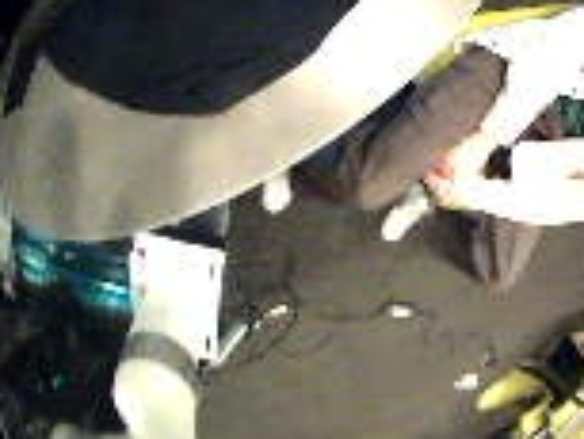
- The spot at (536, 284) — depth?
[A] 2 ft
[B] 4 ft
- [B] 4 ft
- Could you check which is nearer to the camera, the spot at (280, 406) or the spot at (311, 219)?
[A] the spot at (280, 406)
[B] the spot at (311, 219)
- [B] the spot at (311, 219)
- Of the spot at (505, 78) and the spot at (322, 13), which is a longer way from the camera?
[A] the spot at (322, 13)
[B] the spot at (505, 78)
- [B] the spot at (505, 78)
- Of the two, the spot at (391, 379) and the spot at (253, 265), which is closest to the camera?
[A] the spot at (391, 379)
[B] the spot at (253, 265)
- [B] the spot at (253, 265)
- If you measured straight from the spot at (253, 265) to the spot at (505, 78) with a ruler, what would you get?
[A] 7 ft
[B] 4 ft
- [B] 4 ft
